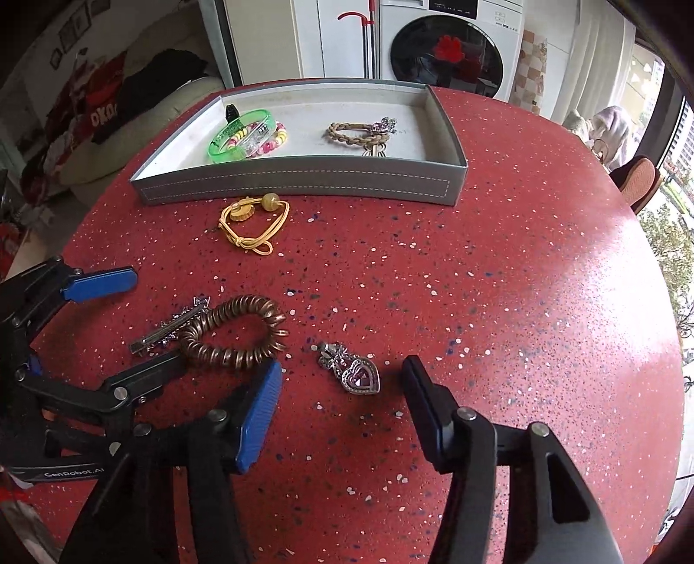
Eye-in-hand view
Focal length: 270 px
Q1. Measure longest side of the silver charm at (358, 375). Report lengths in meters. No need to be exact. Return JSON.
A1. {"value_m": 0.03}

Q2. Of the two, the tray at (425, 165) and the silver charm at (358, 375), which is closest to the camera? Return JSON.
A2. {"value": "silver charm"}

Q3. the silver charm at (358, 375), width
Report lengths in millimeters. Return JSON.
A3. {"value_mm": 15}

